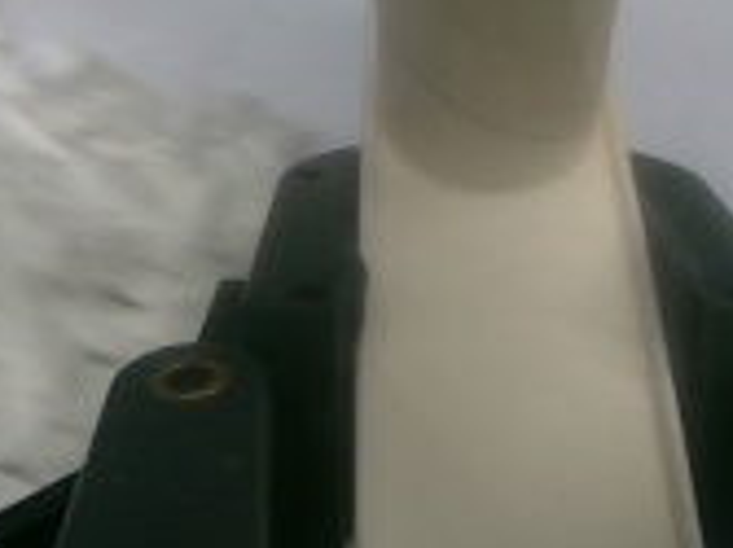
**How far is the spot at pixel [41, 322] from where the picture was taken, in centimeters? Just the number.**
15.7

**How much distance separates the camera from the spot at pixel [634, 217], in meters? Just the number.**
0.093

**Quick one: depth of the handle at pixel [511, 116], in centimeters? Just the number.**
9.2

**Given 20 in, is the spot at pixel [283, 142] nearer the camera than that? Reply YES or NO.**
YES

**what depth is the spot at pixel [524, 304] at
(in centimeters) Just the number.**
8.8

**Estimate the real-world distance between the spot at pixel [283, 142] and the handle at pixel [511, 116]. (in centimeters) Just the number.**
10.6

